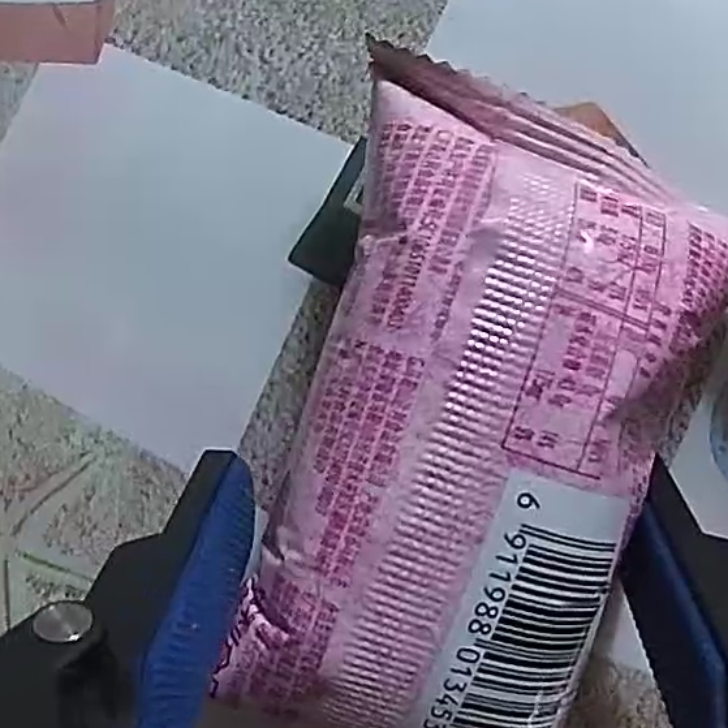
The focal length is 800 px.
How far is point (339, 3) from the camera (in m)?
0.137
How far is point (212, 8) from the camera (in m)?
0.138
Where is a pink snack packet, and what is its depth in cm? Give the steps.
Location: (504, 412)
Edges: (313, 385), (640, 499)
Apparent span = √((640 - 313)² + (499 - 385)²) = 346 px
True span ≈ 4.2 cm
Distance = focal length · true span / apparent span = 800 · 4.2 / 346 = 9.7 cm
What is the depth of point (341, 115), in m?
0.134
